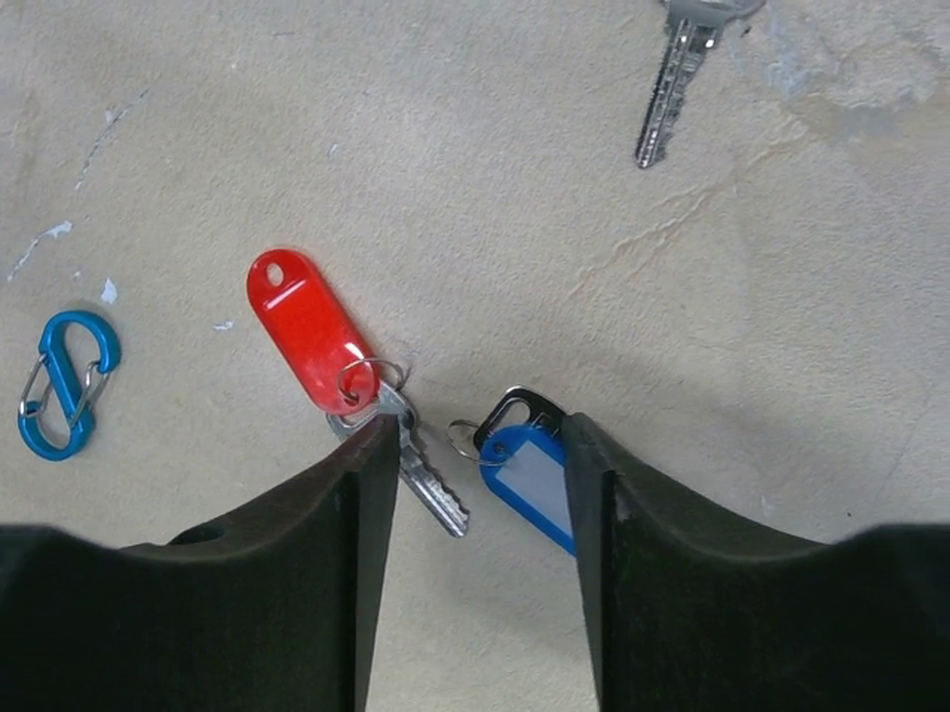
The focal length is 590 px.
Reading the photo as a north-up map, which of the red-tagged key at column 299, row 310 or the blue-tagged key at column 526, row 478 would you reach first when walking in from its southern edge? the blue-tagged key
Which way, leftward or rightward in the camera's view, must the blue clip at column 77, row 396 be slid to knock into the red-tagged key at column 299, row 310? rightward
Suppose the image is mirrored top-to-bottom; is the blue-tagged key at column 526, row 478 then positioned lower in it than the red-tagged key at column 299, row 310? no
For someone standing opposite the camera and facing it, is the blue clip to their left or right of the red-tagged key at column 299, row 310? right
